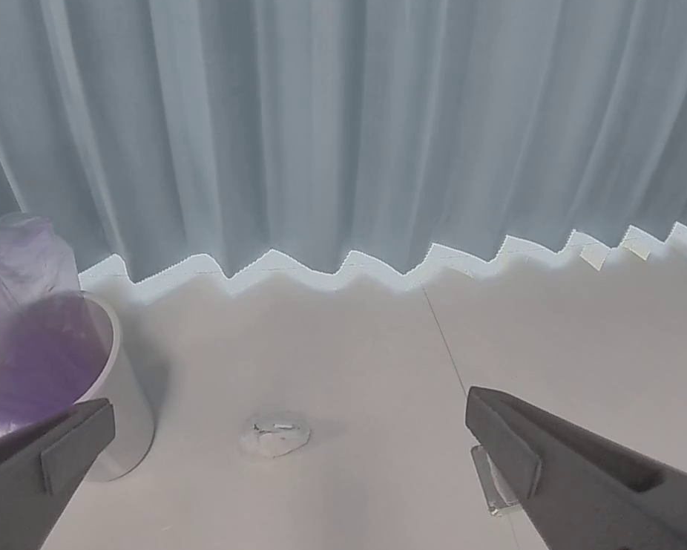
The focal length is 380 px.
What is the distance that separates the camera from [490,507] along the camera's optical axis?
1.699 ft

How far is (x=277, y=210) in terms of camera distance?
791mm

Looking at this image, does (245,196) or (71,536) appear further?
(245,196)

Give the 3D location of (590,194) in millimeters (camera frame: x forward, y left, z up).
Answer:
(782, -557, 164)

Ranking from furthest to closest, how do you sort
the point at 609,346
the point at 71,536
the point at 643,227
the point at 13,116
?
the point at 643,227, the point at 609,346, the point at 13,116, the point at 71,536

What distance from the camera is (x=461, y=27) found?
53.9cm

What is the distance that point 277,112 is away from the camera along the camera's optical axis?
643 mm

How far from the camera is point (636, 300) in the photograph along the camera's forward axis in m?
0.79

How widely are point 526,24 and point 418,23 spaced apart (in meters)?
0.20

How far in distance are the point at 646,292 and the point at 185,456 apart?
1026 millimetres

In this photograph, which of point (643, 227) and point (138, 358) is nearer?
point (138, 358)

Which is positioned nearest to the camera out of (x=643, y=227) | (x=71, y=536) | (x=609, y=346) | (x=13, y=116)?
(x=71, y=536)

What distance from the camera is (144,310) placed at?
769 mm

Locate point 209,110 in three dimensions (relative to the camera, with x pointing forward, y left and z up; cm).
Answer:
(55.9, 21.4, 26.4)

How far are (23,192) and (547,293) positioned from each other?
44.62 inches

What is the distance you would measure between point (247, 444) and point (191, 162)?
51.5cm

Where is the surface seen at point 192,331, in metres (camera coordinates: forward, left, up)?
(0.744, 0.301, -0.119)

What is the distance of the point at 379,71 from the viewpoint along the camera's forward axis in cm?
58.7

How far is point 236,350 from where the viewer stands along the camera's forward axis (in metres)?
0.72

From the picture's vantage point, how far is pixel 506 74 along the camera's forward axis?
0.60 meters

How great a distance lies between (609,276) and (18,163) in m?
1.32

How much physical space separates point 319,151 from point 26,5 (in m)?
0.60

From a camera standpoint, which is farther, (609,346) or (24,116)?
(609,346)
